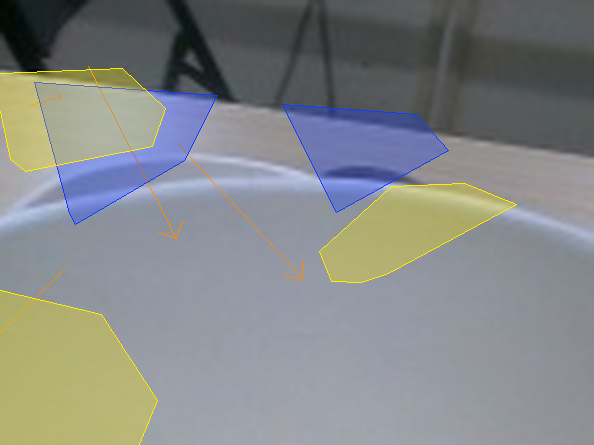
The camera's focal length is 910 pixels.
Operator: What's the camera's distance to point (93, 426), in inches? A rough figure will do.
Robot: around 4 inches
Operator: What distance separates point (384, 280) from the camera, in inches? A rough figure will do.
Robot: around 4 inches
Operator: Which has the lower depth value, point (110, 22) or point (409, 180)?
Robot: point (409, 180)
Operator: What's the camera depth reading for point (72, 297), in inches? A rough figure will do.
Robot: around 4 inches
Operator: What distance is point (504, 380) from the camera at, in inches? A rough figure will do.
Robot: around 4 inches
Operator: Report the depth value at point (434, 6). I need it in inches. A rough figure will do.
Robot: around 63 inches
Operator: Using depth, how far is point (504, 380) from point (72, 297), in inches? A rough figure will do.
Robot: around 2 inches
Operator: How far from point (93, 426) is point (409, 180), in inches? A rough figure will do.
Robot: around 14 inches
